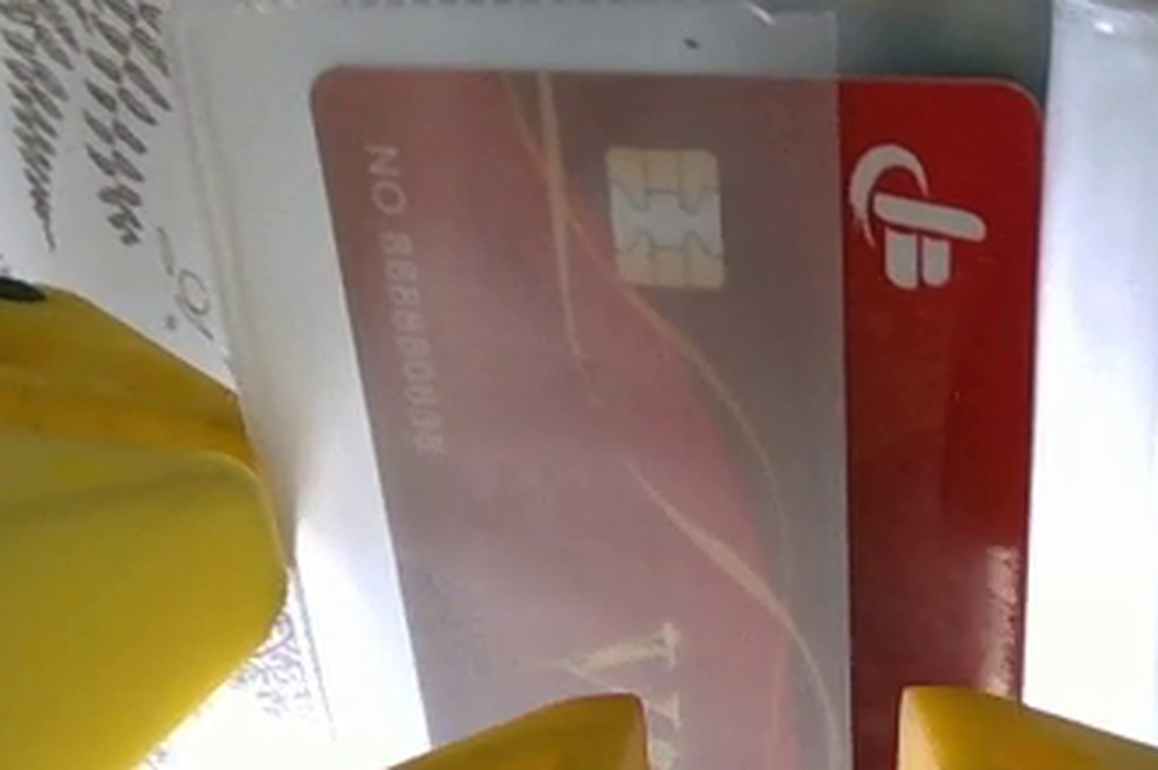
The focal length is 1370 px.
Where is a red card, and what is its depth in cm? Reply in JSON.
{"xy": [939, 152], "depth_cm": 9.4}
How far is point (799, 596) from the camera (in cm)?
11.3
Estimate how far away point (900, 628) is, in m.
0.111
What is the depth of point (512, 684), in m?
0.129
